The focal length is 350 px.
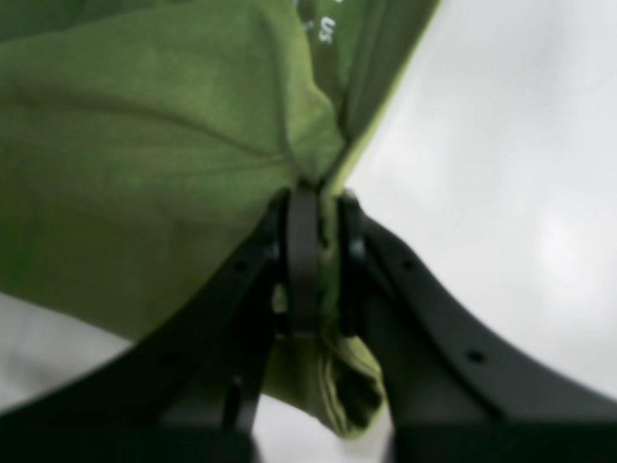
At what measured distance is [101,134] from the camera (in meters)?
0.141

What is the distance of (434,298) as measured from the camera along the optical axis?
0.071 m

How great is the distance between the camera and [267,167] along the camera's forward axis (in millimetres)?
133

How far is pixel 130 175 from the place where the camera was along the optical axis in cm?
13.6

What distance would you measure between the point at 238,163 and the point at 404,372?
9.5 cm

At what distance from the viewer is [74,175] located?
0.140 m

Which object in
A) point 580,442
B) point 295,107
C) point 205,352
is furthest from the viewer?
point 295,107

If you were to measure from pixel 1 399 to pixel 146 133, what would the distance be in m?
0.153

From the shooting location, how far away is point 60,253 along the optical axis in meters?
0.148

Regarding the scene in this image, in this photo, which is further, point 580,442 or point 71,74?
point 71,74

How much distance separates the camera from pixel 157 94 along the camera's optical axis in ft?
0.446

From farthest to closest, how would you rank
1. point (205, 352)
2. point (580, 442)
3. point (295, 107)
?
point (295, 107), point (205, 352), point (580, 442)

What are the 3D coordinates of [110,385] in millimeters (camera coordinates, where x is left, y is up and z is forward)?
(29, -23, 53)

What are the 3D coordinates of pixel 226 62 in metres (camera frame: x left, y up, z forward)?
(0.031, 0.064, 0.136)

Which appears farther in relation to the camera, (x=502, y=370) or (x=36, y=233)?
(x=36, y=233)

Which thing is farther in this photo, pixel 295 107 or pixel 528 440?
pixel 295 107

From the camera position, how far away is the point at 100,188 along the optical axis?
138mm

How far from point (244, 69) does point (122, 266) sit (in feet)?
0.300

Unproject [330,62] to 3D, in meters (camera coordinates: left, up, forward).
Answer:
(-0.008, 0.064, 0.134)

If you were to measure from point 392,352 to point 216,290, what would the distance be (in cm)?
4.2

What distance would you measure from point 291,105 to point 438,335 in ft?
0.324

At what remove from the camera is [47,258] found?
0.148 meters

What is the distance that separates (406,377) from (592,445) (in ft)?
0.128
